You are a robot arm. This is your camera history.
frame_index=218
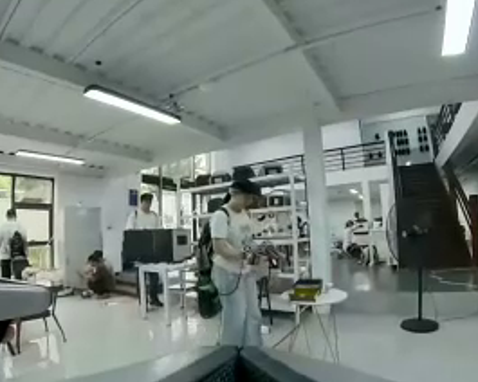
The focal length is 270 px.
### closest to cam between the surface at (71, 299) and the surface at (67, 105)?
surface at (67, 105)

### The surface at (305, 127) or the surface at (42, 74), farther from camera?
surface at (305, 127)

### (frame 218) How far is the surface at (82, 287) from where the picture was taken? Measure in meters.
5.02

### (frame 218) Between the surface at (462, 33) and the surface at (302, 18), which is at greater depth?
surface at (302, 18)

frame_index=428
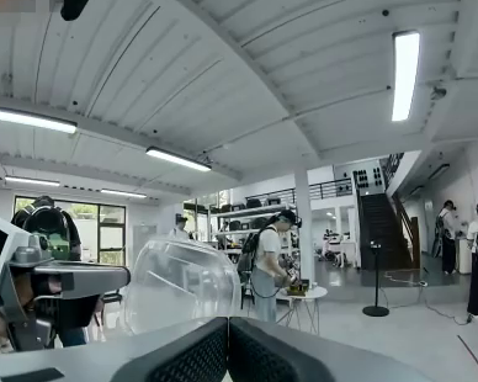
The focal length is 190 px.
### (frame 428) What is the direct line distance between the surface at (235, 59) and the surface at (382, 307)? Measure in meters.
3.77

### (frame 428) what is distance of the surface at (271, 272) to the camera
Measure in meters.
1.71

